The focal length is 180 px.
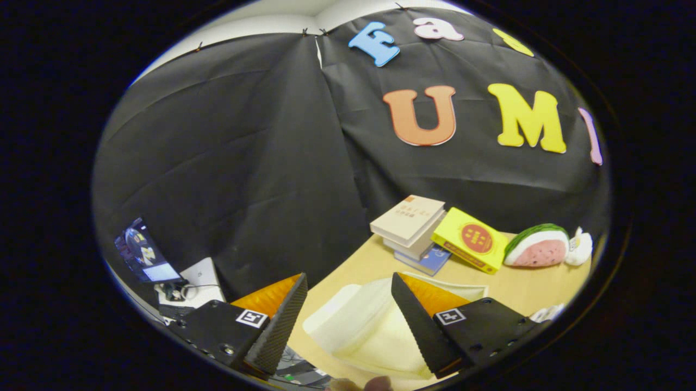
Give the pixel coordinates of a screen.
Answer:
[142, 252]

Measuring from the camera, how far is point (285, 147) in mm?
696

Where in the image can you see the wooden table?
[532, 283]

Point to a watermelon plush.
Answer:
(535,245)

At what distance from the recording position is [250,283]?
67.0cm

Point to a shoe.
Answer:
(542,313)

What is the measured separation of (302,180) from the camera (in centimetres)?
77.2

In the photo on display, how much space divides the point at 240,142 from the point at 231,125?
0.10 metres

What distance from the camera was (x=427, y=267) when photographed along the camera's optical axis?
1.472 feet

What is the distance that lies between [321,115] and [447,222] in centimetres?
76.7

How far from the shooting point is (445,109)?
1.841ft

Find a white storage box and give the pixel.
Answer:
[359,320]

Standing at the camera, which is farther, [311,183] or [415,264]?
[311,183]

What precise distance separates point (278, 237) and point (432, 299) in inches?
30.53

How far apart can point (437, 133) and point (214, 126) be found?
933mm

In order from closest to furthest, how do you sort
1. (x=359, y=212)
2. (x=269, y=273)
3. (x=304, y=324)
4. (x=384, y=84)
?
(x=304, y=324) → (x=384, y=84) → (x=269, y=273) → (x=359, y=212)

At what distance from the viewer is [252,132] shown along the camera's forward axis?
591 millimetres

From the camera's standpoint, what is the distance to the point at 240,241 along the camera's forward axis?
0.64 metres

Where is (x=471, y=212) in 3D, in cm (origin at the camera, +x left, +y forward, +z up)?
(-53.9, 66.3, -7.3)

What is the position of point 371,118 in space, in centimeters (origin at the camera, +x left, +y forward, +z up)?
(-8.8, 77.7, 45.7)

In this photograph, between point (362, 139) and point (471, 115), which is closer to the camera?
point (471, 115)

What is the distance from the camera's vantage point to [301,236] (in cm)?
81.4

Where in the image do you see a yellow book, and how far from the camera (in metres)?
(472, 239), 0.439 metres
